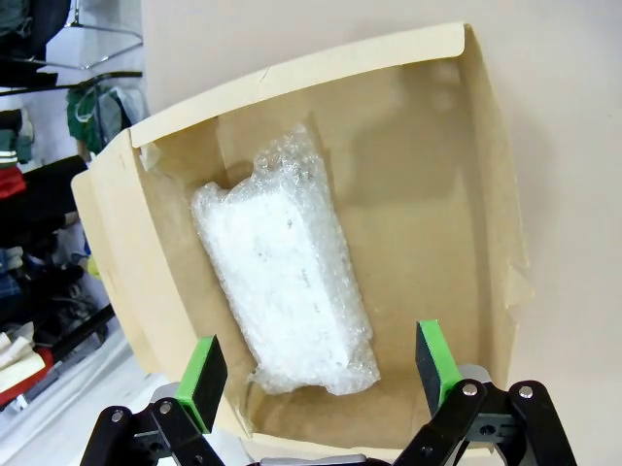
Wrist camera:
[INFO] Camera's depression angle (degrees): 62 deg
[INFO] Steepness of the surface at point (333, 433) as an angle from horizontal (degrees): 85 deg
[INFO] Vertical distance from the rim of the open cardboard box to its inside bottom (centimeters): 9 cm
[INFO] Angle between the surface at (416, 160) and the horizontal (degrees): 2 deg
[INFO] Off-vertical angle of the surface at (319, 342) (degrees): 81 deg
